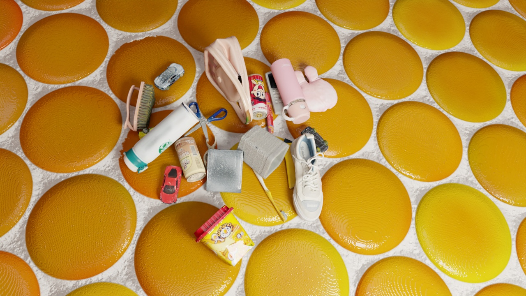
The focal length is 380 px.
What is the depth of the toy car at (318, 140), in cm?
110.6
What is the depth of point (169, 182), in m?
1.002
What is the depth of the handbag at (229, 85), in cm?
107.8
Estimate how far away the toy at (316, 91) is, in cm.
116.5
